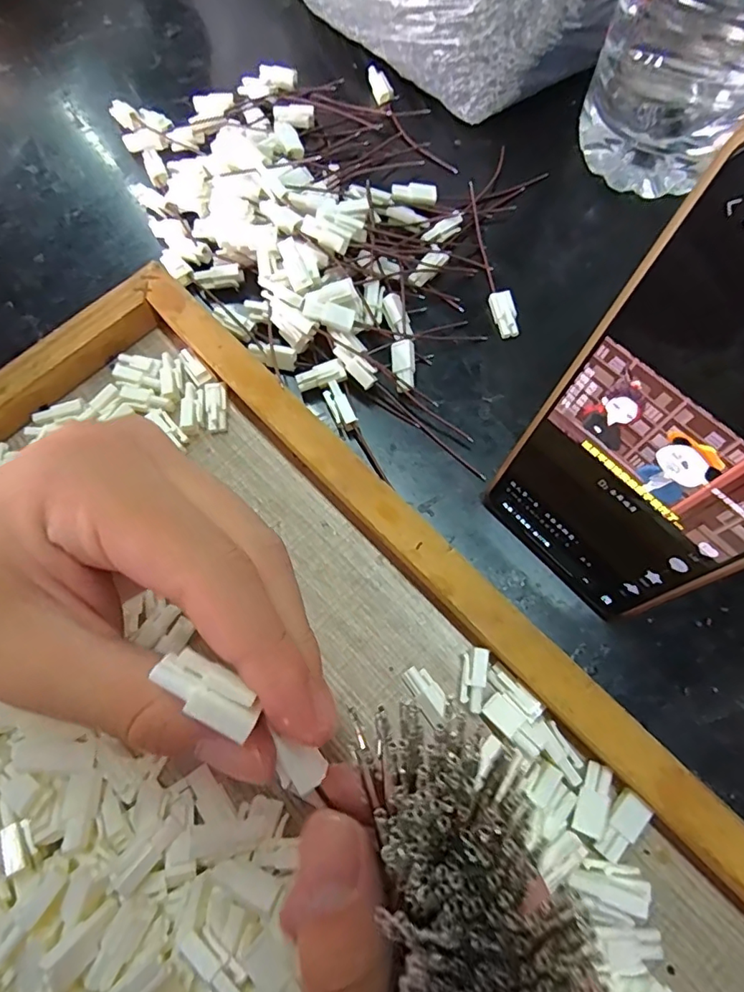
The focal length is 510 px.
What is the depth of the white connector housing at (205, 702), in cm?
11.2
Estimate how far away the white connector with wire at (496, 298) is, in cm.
28.6
